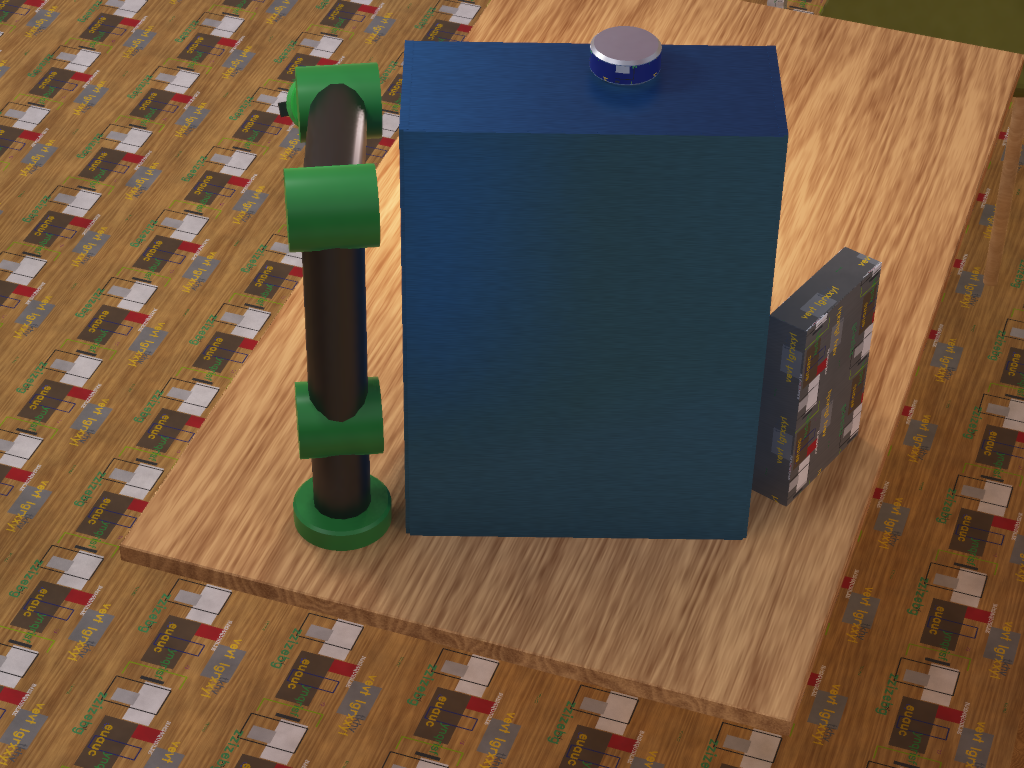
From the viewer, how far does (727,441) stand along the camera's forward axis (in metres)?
3.160

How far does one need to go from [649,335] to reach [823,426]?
378 mm

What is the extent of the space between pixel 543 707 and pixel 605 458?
0.861m

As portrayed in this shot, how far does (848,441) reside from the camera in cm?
341.4

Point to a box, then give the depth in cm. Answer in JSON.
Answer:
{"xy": [815, 375], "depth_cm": 321.2}

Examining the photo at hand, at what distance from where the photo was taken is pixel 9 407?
14.656 ft

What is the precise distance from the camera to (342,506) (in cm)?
322.5

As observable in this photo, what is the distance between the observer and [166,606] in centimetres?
408.9

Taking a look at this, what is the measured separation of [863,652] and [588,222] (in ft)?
4.425

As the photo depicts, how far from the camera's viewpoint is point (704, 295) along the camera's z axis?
300.9cm

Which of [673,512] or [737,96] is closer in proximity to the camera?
[737,96]

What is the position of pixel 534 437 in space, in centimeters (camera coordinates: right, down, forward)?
(2.9, 6.8, 315.7)

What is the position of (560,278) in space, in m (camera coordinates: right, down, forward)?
(0.058, -0.127, 2.993)

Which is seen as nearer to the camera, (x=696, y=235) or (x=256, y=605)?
(x=696, y=235)

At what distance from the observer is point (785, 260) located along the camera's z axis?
12.270 feet

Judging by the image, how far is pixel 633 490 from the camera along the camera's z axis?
321.5cm

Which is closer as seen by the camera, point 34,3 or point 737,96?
point 737,96

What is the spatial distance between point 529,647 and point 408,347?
1.338ft
